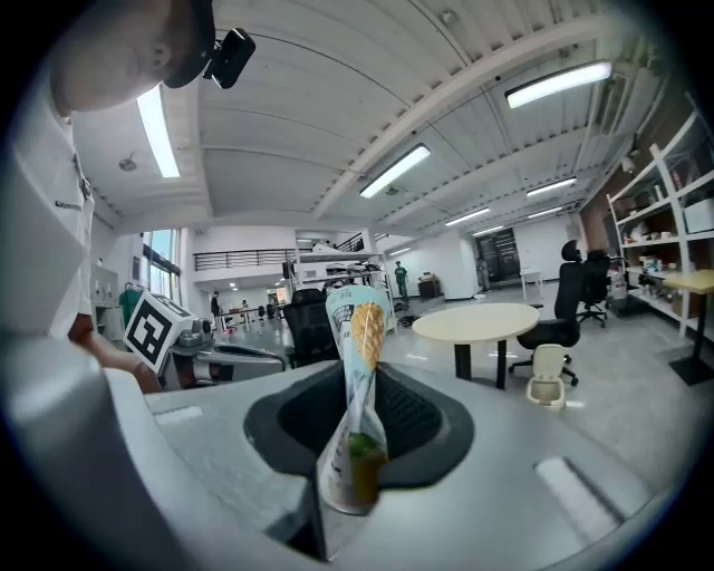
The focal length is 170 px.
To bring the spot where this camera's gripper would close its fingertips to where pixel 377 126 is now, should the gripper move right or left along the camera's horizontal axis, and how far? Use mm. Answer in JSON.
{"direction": "right", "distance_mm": 159}

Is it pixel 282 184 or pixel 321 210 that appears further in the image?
pixel 321 210

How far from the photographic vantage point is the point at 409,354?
91.41 inches

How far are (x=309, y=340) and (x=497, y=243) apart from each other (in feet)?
20.482

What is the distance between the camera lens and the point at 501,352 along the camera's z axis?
101.3cm

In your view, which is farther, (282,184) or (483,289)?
(483,289)

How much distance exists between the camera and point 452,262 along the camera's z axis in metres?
4.955

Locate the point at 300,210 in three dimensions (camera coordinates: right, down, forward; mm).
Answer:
(-1180, -1362, 2932)

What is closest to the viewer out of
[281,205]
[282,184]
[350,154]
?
[350,154]

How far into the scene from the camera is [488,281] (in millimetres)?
5048

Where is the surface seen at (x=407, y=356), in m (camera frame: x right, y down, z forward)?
(0.634, 1.056, 2.251)

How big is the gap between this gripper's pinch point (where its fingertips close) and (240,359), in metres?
0.143

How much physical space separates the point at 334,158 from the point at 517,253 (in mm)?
6050

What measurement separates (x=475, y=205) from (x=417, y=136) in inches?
124.85

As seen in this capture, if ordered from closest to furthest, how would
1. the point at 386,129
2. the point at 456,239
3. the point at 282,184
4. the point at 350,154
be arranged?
the point at 386,129 < the point at 350,154 < the point at 282,184 < the point at 456,239

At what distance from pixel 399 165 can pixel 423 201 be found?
175.1 centimetres

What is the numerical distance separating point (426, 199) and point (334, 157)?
2.057m

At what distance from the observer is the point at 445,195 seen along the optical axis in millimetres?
2834

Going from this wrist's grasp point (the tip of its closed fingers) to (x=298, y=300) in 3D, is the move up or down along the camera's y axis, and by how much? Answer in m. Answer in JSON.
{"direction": "down", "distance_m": 0.124}

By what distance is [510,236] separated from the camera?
4.416m

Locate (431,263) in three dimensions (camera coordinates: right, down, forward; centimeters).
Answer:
(226.8, -62.2, 539.4)

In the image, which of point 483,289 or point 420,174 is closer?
point 420,174

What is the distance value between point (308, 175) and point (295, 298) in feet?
5.603

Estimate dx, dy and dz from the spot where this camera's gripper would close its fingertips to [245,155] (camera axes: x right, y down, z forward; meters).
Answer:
(-1.292, -1.460, 1.277)

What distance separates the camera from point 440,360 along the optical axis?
1925 mm

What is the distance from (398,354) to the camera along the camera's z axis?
240.1 cm

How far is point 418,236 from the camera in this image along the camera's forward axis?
494.2 centimetres
